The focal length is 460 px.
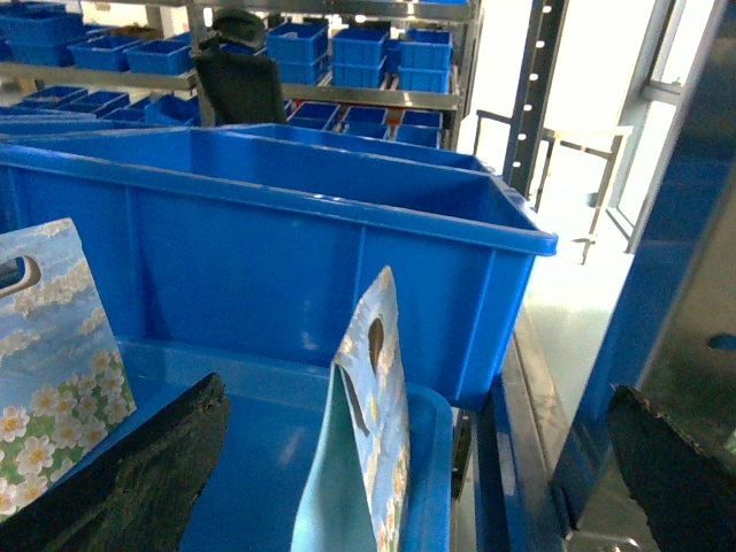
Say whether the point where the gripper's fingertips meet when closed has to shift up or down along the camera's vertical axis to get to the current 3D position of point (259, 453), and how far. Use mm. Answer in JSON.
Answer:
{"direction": "down", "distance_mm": 102}

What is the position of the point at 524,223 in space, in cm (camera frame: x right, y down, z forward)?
(12.6, -5.1, 39.3)

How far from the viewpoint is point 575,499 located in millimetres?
259

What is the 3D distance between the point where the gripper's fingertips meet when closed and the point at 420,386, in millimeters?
293

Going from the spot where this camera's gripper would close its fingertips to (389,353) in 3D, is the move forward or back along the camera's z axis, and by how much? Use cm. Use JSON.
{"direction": "forward", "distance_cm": 16.4}

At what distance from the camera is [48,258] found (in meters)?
0.29

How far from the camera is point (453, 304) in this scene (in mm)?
373

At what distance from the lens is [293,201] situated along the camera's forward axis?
351mm

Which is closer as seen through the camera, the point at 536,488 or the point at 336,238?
the point at 536,488

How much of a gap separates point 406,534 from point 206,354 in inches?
9.04

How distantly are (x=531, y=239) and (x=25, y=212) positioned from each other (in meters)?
0.41

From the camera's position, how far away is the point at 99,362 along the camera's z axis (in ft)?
1.08

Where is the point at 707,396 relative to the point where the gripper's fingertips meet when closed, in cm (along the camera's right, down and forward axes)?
(13.2, 2.5, 9.5)

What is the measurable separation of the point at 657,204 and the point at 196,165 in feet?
2.19

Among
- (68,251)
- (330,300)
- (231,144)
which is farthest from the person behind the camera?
(231,144)

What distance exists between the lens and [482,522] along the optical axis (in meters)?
0.33

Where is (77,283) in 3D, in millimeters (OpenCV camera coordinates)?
(-206, 0, 315)

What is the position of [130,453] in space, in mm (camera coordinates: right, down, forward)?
(-40, 27, 74)

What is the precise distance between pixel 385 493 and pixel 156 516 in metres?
0.17

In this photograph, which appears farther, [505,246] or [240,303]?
[240,303]

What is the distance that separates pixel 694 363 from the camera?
19.1cm

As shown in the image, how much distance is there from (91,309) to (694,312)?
0.36 metres

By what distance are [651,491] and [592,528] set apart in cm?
20.1

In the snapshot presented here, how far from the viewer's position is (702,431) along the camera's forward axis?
20.4cm

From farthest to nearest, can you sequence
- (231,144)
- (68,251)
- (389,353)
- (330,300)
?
(231,144)
(330,300)
(68,251)
(389,353)

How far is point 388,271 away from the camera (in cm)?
26.6

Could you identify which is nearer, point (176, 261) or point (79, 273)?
point (79, 273)
